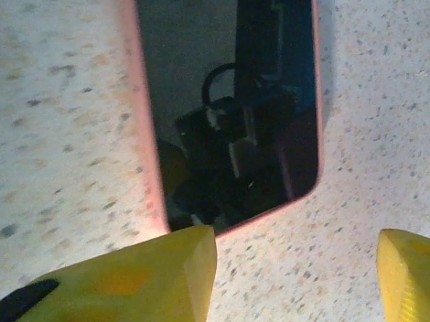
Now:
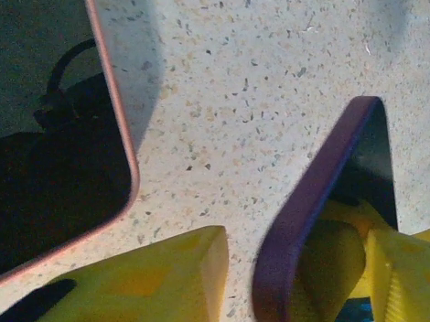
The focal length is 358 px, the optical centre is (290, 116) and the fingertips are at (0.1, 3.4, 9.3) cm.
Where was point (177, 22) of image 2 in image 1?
[346, 63]
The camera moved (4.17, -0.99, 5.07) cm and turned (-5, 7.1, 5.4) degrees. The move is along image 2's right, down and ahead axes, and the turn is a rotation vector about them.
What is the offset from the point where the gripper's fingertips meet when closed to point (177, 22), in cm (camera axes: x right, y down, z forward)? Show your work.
In image 1: (346, 63)
Lens distortion: small
Without the rotation = (346, 63) rotated by (5, -7.1, -5.4) degrees = (295, 28)
Disparity in x = 295 - 177 = 118 px
Pixels from centre = 295 - 290 = 5 px
Depth = (focal length · move right - pixels from centre · move ahead) / disparity = (358 · 4.17 - 5 · 5.07) / 118 = (1492.86 - 25.35) / 118 = 1467.51 / 118 = 12.4 cm
Right of the camera = (x - centre x) · depth / focal length = (177 - 290) · 12.4 / 358 = -3.9 cm
Down from the camera = (y - centre y) · depth / focal length = (22 - 116) · 12.4 / 358 = -3.3 cm
From the fingertips = (right, down, depth) - fingertips = (-3.9, -3.3, 12.4) - (0.1, 3.4, 9.3) = (-4.0, -6.7, 3.1) cm
Between the fingers? no
